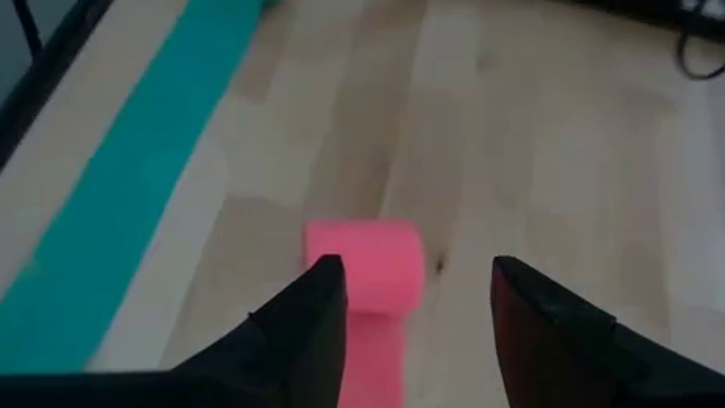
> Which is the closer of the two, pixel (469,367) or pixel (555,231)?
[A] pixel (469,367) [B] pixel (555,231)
[A]
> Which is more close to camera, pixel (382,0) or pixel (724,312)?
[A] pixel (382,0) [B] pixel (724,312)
[B]
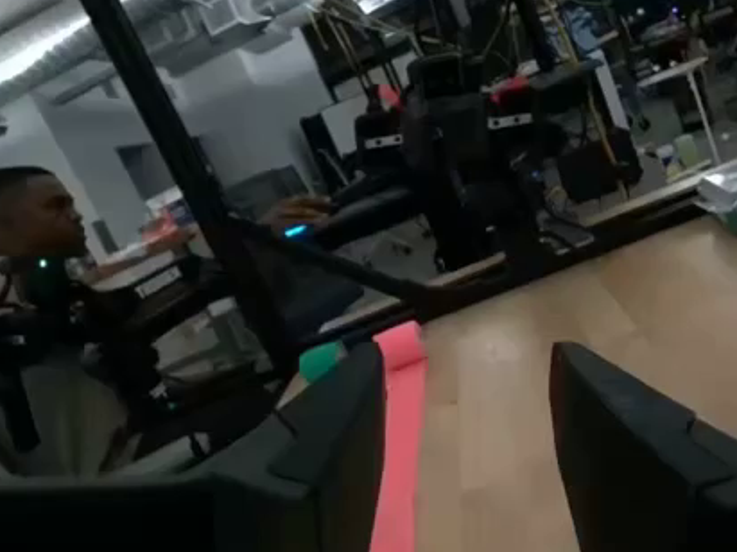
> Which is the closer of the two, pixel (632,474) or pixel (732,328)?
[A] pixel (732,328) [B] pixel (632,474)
[B]
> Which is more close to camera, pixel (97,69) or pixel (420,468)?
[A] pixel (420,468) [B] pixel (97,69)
[A]
